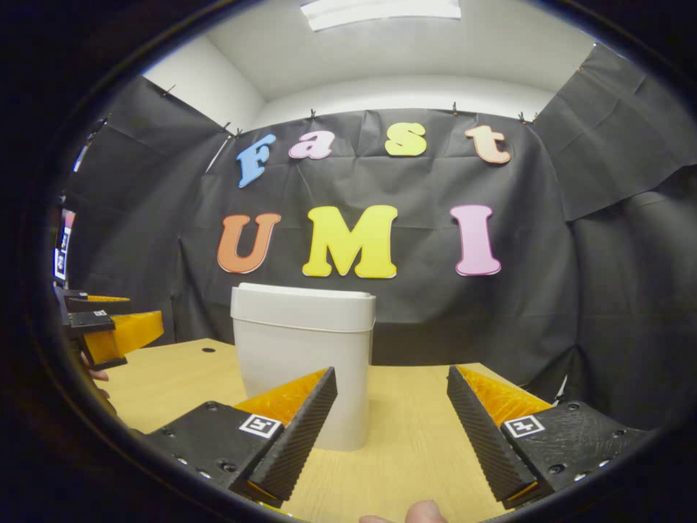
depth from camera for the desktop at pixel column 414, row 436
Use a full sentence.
The desktop at pixel column 414, row 436 appears at a camera distance of 29.4 cm.
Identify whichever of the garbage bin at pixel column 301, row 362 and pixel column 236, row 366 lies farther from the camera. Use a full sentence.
Seen from the camera, of the garbage bin at pixel column 301, row 362 and pixel column 236, row 366 the further one is pixel column 236, row 366.
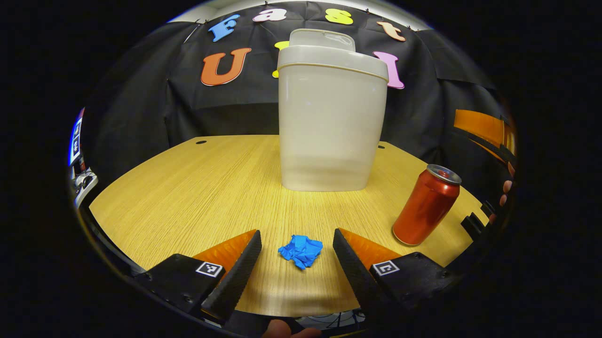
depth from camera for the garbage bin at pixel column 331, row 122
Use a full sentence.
The garbage bin at pixel column 331, row 122 appears at a camera distance of 21.6 cm.
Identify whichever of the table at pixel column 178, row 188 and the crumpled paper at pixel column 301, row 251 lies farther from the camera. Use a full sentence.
Seen from the camera, of the table at pixel column 178, row 188 and the crumpled paper at pixel column 301, row 251 the further one is the table.
